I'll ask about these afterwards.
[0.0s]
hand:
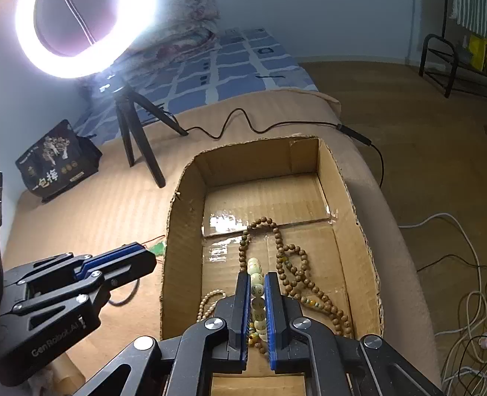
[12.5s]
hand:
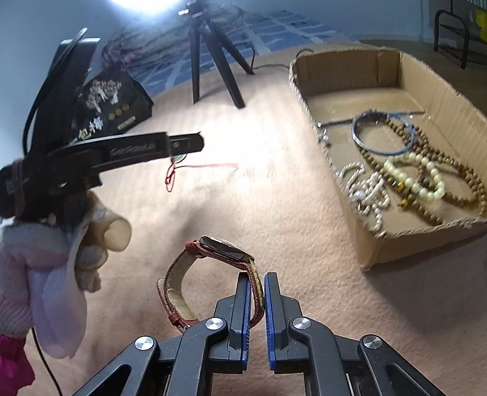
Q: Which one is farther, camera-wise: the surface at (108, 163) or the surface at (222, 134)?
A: surface at (222, 134)
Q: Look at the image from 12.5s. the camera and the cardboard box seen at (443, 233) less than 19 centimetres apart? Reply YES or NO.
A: YES
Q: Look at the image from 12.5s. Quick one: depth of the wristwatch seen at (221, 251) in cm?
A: 11.6
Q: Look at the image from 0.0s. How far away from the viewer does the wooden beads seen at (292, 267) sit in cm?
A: 22.3
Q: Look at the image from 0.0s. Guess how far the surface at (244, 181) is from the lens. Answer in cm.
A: 31.0
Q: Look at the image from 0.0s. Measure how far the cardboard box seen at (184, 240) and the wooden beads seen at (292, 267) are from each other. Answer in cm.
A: 11.7
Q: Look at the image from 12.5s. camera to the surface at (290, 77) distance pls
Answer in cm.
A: 21.7
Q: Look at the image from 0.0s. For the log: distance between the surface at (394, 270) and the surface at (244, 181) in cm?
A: 22.3
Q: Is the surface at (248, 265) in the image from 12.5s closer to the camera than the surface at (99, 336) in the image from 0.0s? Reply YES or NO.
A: YES
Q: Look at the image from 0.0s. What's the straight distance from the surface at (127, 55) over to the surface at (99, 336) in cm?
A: 110.3
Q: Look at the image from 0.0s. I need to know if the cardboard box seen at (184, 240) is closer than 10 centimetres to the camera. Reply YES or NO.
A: NO
